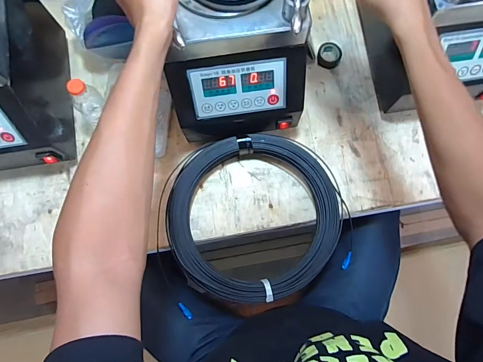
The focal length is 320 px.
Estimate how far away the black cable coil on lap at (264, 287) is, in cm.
60.1
